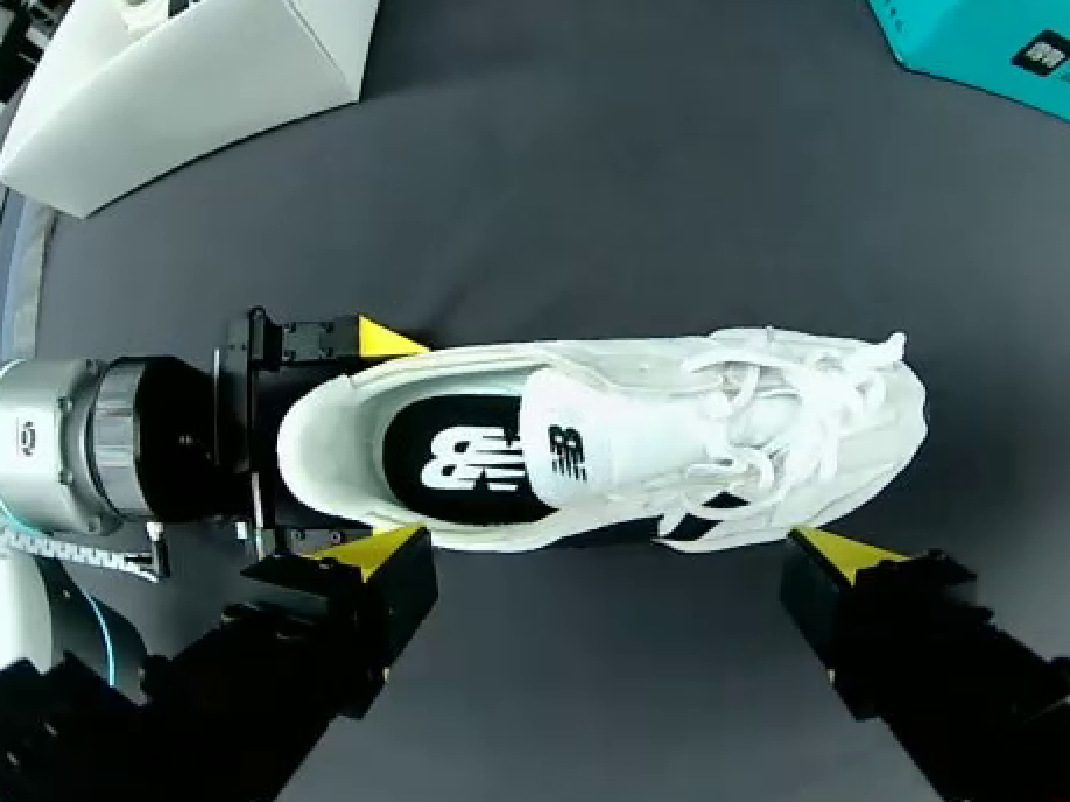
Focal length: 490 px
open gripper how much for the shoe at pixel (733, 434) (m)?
about 0.067 m
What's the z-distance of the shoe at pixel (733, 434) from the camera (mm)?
about 172 mm
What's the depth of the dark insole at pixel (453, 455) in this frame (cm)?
about 21.1 cm
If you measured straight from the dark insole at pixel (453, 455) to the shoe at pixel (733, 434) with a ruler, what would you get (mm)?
about 123 mm
